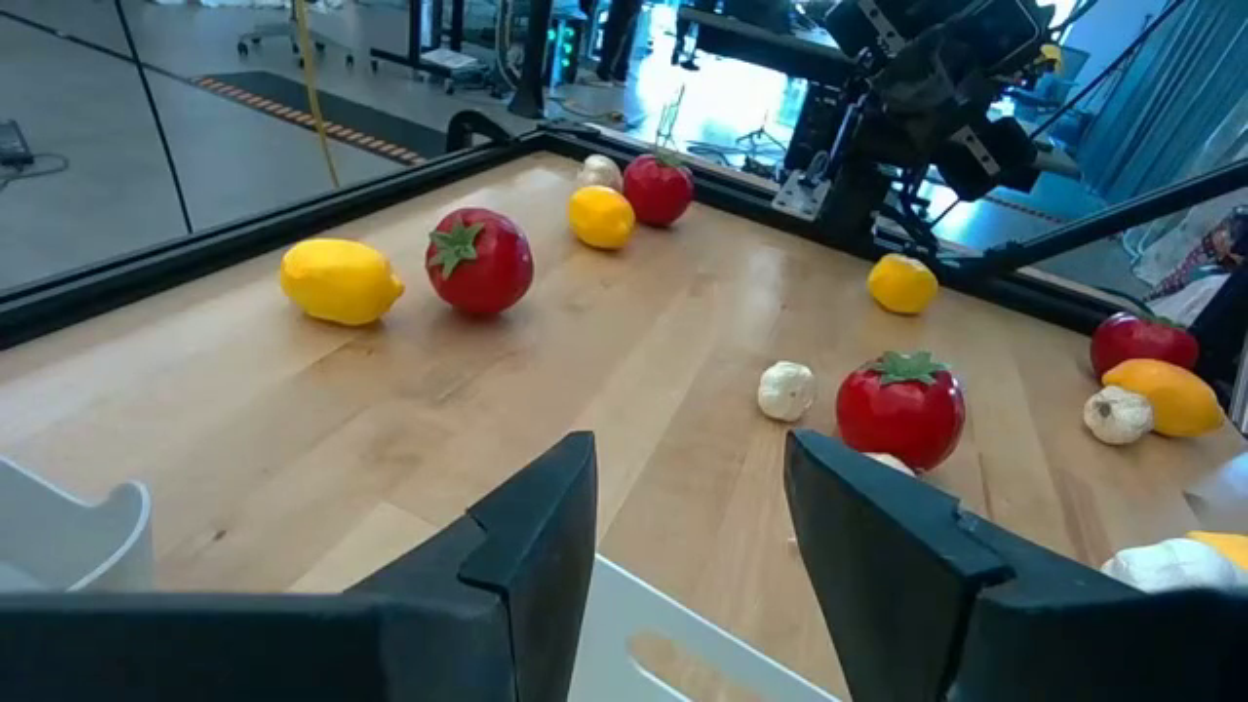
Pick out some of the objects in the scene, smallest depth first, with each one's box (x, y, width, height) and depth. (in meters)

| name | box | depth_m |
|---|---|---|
| white plastic container | [0, 458, 154, 135] | 0.191 |
| white garlic bulb | [1102, 538, 146, 55] | 0.282 |
| red tomato | [837, 351, 128, 123] | 0.344 |
| yellow lemon | [281, 238, 123, 88] | 0.360 |
| red tomato | [425, 209, 109, 107] | 0.384 |
| white garlic bulb | [757, 361, 58, 60] | 0.389 |
| white garlic bulb | [1082, 386, 72, 59] | 0.445 |
| yellow lemon | [1102, 359, 121, 78] | 0.472 |
| red tomato | [1090, 312, 109, 66] | 0.529 |
| yellow lemon | [567, 185, 69, 65] | 0.530 |
| yellow lemon | [868, 254, 70, 60] | 0.557 |
| red tomato | [622, 154, 72, 72] | 0.596 |
| white garlic bulb | [575, 154, 47, 37] | 0.631 |

